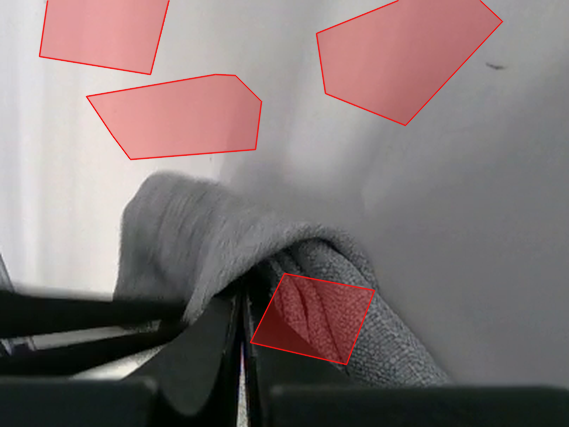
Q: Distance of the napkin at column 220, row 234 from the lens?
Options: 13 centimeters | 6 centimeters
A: 13 centimeters
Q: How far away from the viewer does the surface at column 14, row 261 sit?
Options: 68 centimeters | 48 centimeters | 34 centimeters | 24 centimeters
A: 48 centimeters
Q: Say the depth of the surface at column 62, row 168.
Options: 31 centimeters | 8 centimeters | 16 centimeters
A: 31 centimeters
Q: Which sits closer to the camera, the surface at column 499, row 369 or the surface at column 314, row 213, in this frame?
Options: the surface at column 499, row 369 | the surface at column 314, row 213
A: the surface at column 499, row 369
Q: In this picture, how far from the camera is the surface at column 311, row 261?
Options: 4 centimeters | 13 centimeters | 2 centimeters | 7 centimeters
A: 13 centimeters
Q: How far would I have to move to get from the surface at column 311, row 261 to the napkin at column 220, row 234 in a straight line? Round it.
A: 2 centimeters.
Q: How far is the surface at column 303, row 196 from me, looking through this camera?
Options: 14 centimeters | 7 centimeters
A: 14 centimeters
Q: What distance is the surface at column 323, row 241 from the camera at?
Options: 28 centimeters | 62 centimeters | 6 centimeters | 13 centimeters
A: 13 centimeters
